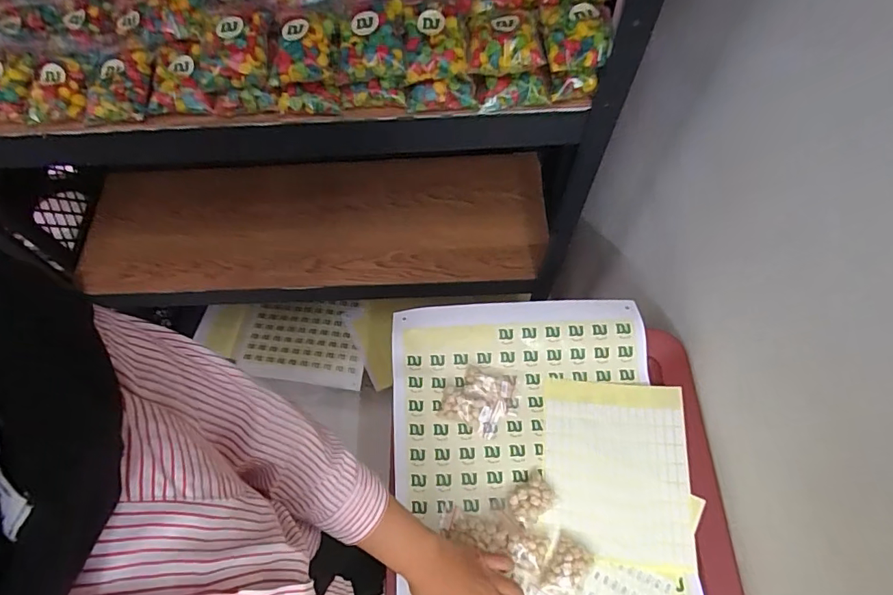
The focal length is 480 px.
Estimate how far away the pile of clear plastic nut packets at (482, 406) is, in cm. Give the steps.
Endpoints: (506, 373), (472, 433)
True span ≈ 8.6 cm
Span in pixels = √((506 - 472)² + (433 - 373)²) = 69 px
Distance = focal length · true span / span in pixels = 480 · 8.6 / 69 = 59.8 cm
